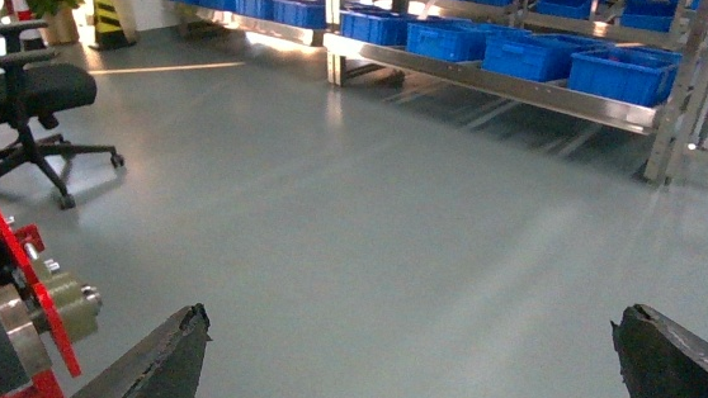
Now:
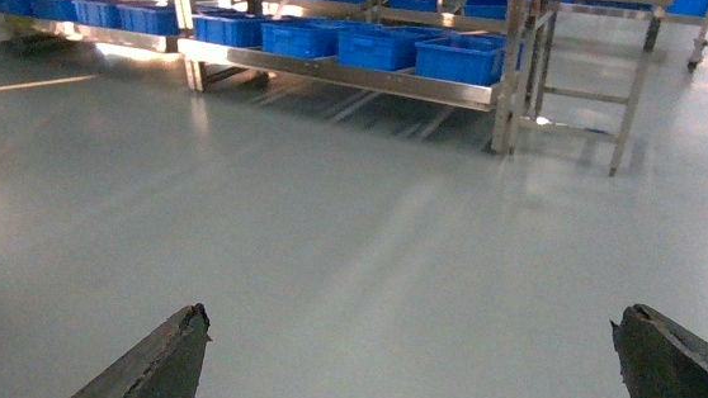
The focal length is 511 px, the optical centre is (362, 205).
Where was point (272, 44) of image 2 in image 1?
[416, 45]
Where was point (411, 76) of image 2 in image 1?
[562, 89]
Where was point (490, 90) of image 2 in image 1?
[653, 112]
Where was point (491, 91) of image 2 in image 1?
[654, 113]
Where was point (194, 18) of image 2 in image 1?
[342, 14]
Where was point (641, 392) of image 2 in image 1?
on the gripper
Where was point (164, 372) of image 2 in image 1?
on the gripper
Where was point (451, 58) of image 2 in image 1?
[610, 73]
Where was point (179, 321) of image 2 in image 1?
on the gripper
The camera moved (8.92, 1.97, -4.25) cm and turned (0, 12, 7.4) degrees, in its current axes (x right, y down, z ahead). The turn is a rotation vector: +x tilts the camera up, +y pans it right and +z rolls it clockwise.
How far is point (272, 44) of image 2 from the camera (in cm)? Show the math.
Match in image 1: (416, 45)
Lens distortion: small
Without the rotation = (416, 45) rotated by (0, -12, -7.4) degrees = (288, 46)
Disparity in x = 288 − 272 = 16 px
Pixels from centre = 288 − 362 = -74 px
Depth = (focal length × move right − pixels from centre × move ahead) / disparity = (511 × 8.92 − (-74) × (-4.25)) / 16 = (4558.12 − 314.5) / 16 = 4243.62 / 16 = 265.2 cm
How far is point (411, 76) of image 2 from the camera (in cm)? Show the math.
Match in image 1: (562, 89)
Lens distortion: small
Without the rotation = (562, 89) rotated by (0, -12, -7.4) degrees = (431, 78)
Disparity in x = 431 − 411 = 20 px
Pixels from centre = 431 − 362 = 69 px
Depth = (focal length × move right − pixels from centre × move ahead) / disparity = (511 × 8.92 − 69 × (-4.25)) / 20 = (4558.12 − (-293.25)) / 20 = 4851.37 / 20 = 242.6 cm
